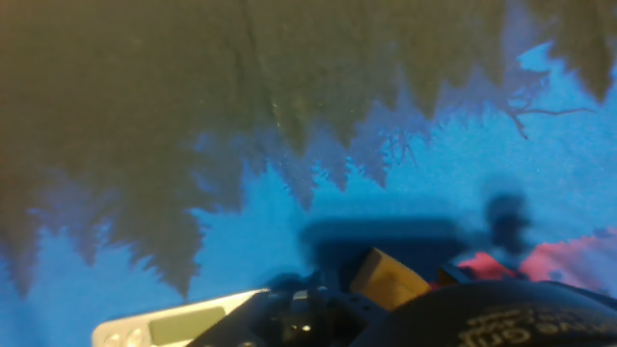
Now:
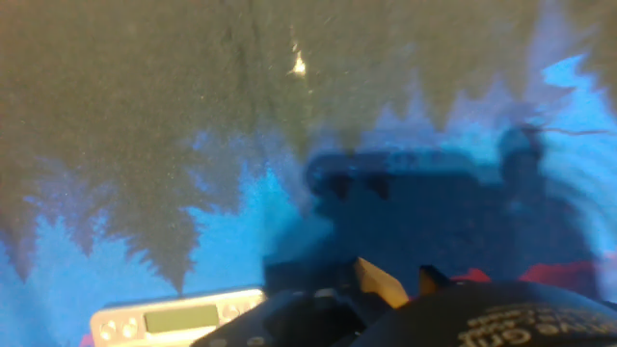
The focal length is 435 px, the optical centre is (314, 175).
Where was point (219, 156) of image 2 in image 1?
[220, 156]
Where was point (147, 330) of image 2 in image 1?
[152, 340]
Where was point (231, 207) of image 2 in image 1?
[235, 206]
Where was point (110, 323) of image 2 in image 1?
[113, 336]
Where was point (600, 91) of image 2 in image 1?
[572, 71]
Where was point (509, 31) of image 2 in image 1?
[481, 24]
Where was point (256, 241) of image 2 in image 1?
[261, 239]
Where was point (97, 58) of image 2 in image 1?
[102, 69]
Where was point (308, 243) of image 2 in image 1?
[312, 237]
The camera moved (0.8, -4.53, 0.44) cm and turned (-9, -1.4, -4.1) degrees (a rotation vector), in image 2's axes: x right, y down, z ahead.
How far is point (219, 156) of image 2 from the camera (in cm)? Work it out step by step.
Same point in image 1: (220, 156)
Lens distortion: small
Without the rotation = (220, 156) rotated by (9, 1.4, 4.1) degrees = (233, 80)
Parallax in y = 80 - 156 = -76 px
Pixels from centre = 80 - 175 = -95 px
Depth = (focal length * move down - pixels from centre * move ahead) / parallax = (435 * (-4.53) - (-95) * 0.44) / (-76) = (-1970.55 - (-41.8)) / (-76) = -1928.75 / (-76) = 25.4 cm
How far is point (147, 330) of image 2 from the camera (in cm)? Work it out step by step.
Same point in image 1: (152, 340)
Lens distortion: small
Without the rotation = (152, 340) rotated by (9, 1.4, 4.1) degrees = (162, 254)
Parallax in y = 254 - 330 = -76 px
Pixels from centre = 254 - 175 = 79 px
Depth = (focal length * move down - pixels from centre * move ahead) / parallax = (435 * (-4.53) - 79 * 0.44) / (-76) = (-1970.55 - 34.76) / (-76) = -2005.31 / (-76) = 26.4 cm
